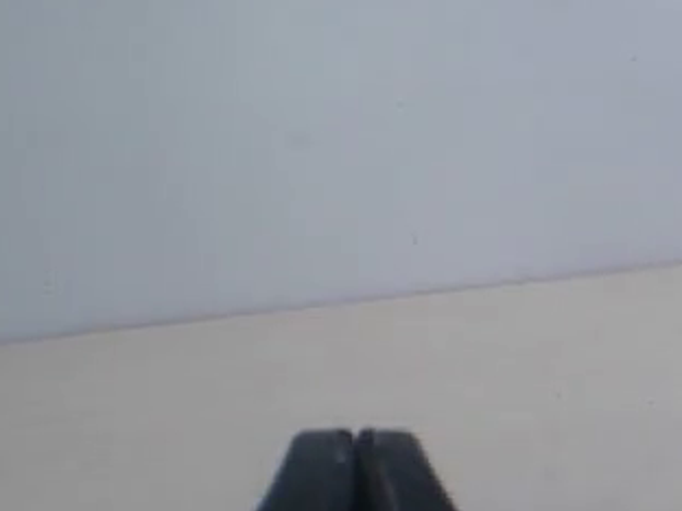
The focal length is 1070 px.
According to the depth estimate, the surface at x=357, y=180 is 0.726 m from the camera.
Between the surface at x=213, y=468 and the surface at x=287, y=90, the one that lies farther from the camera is the surface at x=287, y=90.
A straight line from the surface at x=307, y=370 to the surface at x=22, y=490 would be 0.189 m long.
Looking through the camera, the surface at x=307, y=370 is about 0.683 m away.
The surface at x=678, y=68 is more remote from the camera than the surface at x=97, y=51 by 0.102 m.
